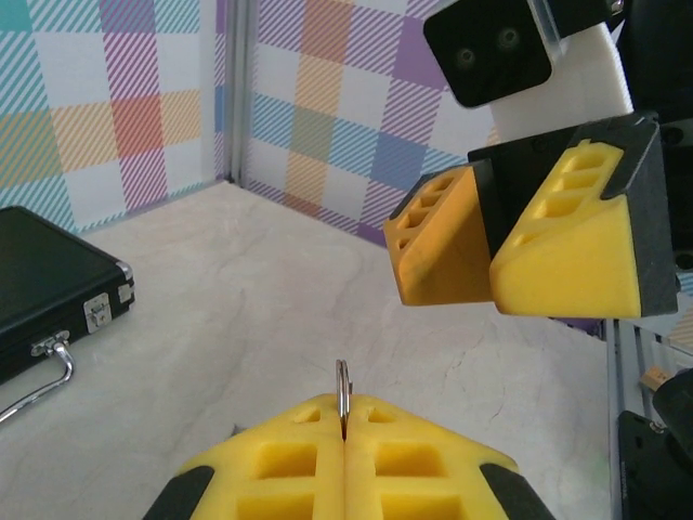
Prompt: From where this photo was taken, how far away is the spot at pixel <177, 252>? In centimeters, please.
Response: 60.6 centimeters

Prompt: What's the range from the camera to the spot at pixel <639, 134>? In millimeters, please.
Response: 123 millimeters

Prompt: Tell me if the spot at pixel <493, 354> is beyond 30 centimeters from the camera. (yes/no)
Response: yes

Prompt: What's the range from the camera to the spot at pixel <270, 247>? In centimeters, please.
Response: 65.9 centimeters

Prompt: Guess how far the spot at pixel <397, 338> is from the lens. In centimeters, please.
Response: 53.5 centimeters

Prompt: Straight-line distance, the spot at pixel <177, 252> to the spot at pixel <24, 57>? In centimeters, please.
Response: 28.8 centimeters

